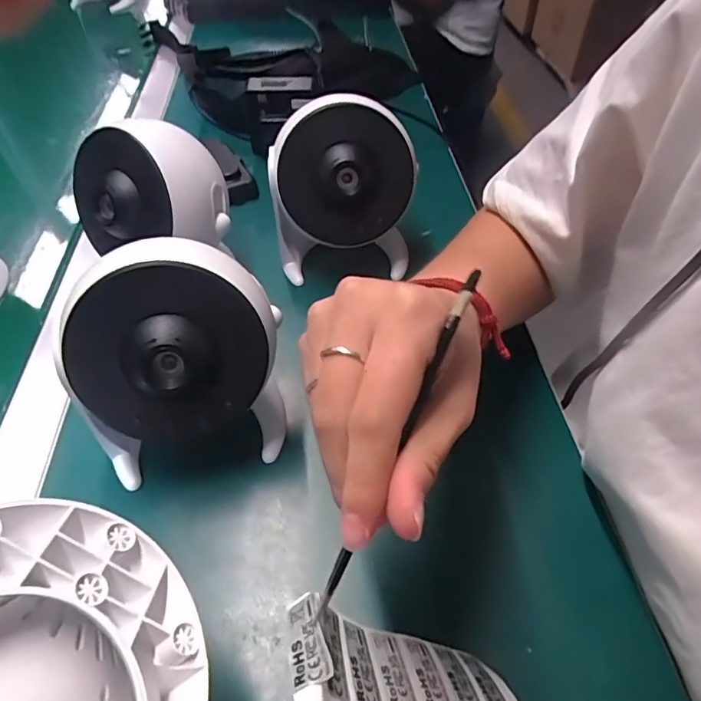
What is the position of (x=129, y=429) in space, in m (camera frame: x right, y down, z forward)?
(-0.123, 0.044, 0.293)

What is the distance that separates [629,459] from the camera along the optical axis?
0.255m

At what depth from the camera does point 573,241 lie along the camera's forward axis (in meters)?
0.303

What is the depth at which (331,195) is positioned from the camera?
40.9cm

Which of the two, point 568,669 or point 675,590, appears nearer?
point 675,590

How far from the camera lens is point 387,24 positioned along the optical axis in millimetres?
884

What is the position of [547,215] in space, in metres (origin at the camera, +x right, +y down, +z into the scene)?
(0.116, -0.079, 0.309)

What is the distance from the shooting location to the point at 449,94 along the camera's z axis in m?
1.381

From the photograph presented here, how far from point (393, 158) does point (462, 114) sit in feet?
4.203

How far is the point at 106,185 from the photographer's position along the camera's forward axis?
36.7 cm

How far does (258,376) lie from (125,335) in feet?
0.242

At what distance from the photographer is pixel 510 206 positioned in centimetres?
33.2

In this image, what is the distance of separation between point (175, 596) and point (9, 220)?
1.457 metres

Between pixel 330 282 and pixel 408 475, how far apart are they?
32.1 cm

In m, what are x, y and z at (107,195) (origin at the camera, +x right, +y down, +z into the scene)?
(-0.171, -0.109, 0.370)

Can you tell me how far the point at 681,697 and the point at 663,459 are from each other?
12.4 cm

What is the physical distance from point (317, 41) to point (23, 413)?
55.5 centimetres

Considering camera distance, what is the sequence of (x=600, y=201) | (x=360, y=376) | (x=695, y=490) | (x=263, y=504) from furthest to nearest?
(x=263, y=504)
(x=600, y=201)
(x=695, y=490)
(x=360, y=376)

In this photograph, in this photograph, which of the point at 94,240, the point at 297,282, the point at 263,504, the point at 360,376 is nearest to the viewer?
the point at 360,376

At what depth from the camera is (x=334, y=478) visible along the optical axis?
0.615 feet

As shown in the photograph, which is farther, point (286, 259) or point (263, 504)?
point (286, 259)

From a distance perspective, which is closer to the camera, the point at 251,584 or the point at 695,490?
the point at 695,490

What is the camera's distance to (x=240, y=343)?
11.45 inches
